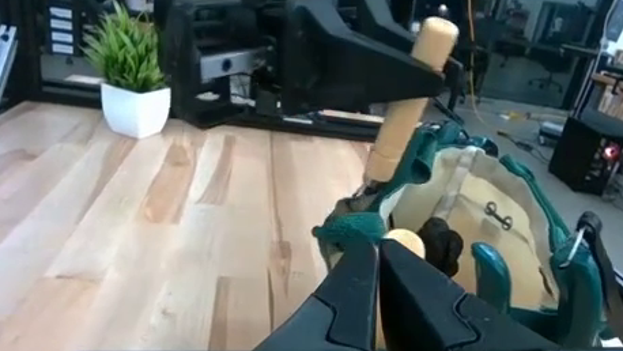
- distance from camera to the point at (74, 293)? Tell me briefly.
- 34.3cm, roughly.
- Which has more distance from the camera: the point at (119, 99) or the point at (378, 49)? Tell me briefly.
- The point at (119, 99) is more distant.
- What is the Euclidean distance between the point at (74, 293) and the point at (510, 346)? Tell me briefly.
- Looks like 35.9cm.
